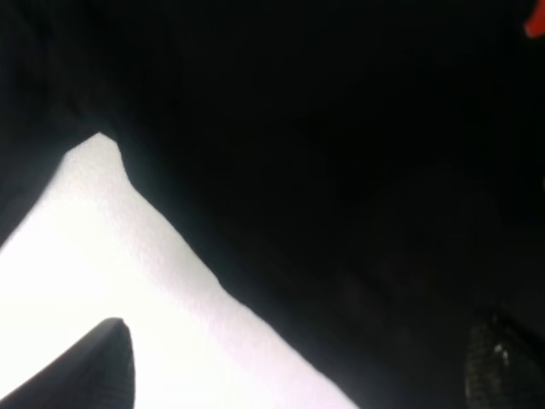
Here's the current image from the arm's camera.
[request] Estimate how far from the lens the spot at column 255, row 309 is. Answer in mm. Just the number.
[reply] 156
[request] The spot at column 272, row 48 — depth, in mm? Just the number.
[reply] 140
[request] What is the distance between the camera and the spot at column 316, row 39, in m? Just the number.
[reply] 0.140
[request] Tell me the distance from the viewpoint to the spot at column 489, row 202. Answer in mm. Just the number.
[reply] 154
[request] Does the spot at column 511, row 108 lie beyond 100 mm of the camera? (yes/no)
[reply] yes
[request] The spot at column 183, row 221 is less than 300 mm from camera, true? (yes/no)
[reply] yes
